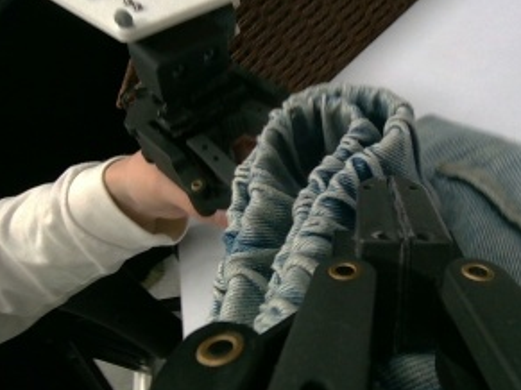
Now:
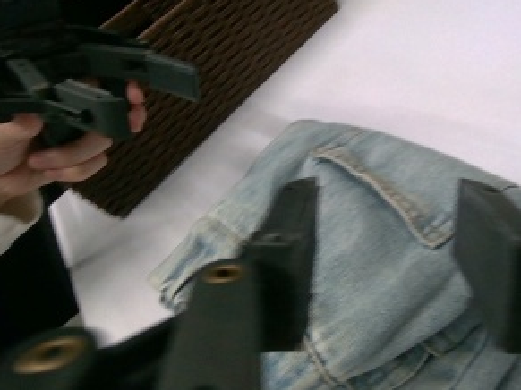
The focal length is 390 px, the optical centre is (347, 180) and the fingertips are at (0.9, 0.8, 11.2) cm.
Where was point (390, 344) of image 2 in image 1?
out of view
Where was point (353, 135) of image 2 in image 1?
[497, 152]
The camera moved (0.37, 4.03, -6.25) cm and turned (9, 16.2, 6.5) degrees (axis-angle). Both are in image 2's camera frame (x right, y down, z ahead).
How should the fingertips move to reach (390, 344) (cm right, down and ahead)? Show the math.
Same point in image 1: out of view, so can't triangulate
Depth by eye ≈ 15.6 cm
Right of the camera = (x − centre x) × depth / focal length = (390 − 347) × 15.6 / 390 = 1.7 cm
Down from the camera = (y − centre y) × depth / focal length = (344 − 180) × 15.6 / 390 = 6.6 cm
From the fingertips = (right, down, depth) − fingertips = (1.7, 6.6, 15.6) − (0.9, 0.8, 11.2) = (0.8, 5.8, 4.4) cm
If I closed now, would that point be between the fingertips? no
